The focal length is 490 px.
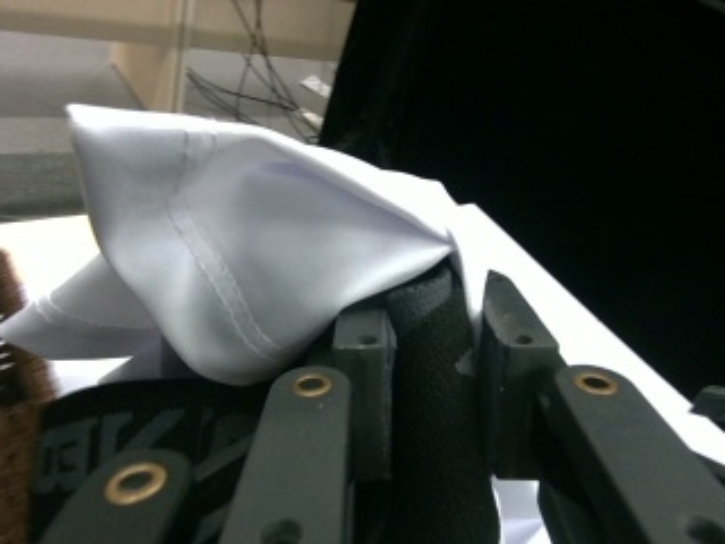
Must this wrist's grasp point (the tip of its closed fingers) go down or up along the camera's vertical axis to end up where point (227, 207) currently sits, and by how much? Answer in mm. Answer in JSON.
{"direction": "up", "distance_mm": 20}

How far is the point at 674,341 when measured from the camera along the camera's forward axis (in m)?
1.005

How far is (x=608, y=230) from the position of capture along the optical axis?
108.4 centimetres

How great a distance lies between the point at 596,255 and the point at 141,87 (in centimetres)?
176.6

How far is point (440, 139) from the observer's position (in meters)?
1.466

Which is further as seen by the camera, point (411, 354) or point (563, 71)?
point (563, 71)

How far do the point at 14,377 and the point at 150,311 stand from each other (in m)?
0.300

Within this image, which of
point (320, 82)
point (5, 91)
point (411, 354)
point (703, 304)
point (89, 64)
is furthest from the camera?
point (320, 82)

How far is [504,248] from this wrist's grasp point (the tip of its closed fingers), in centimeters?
60.4

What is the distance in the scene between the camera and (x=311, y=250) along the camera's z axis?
0.098m

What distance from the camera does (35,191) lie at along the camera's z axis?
148.6cm

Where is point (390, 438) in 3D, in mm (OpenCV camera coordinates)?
(5, 28, 82)

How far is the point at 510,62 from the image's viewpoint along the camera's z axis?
122.7cm

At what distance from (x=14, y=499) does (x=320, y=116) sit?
2.156 metres

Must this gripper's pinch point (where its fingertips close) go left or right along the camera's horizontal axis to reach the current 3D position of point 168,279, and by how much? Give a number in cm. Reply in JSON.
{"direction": "left", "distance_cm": 5.3}

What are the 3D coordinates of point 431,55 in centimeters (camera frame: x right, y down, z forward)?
(20.4, -63.6, 143.5)

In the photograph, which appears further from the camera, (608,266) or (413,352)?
(608,266)

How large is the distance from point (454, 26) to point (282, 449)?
4.898 ft

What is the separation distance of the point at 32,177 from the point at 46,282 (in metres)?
1.336

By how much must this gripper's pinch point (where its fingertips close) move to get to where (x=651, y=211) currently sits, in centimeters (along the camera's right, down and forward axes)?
(59.3, -13.4, 89.1)

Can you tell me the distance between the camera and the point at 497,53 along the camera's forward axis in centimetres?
125.5

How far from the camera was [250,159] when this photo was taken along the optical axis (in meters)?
0.095

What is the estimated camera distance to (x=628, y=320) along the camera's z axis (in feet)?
3.531

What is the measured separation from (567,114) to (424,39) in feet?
1.703

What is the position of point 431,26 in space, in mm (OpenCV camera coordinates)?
(199, -705, 1397)

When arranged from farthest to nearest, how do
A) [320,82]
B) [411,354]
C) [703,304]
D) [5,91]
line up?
[320,82] > [5,91] > [703,304] > [411,354]

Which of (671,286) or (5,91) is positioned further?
(5,91)
